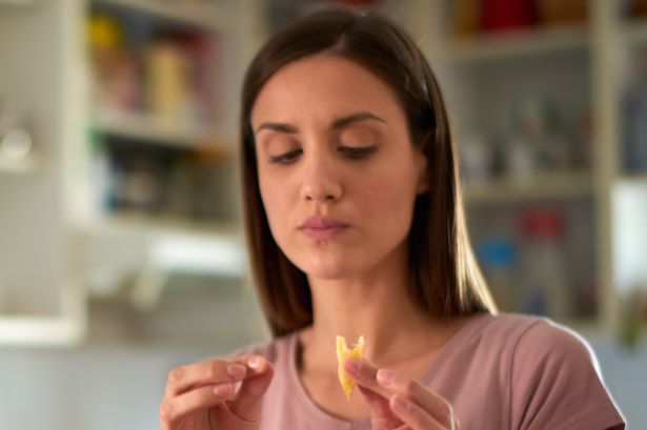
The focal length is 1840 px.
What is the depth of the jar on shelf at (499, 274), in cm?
455.3
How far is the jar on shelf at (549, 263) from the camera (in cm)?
458.7
